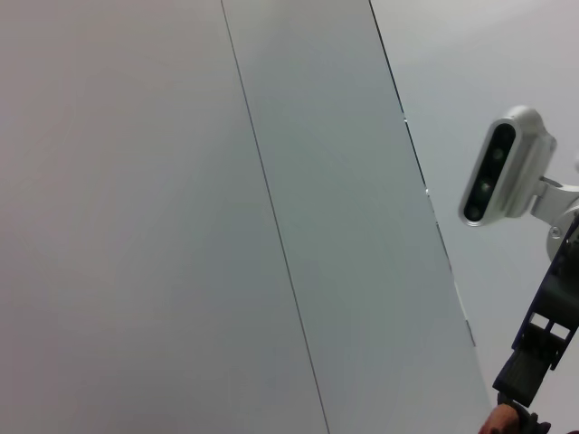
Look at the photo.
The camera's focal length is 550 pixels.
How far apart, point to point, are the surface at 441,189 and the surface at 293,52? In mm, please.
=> That's roughly 353 mm.
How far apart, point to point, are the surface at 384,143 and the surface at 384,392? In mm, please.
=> That's roughly 396 mm.
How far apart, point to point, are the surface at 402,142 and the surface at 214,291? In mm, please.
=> That's roughly 516 mm.
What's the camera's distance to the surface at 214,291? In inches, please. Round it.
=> About 22 in from the camera.
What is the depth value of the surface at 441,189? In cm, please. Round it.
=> Depth: 94 cm.
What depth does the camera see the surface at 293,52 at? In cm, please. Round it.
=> The camera is 78 cm from the surface at 293,52.
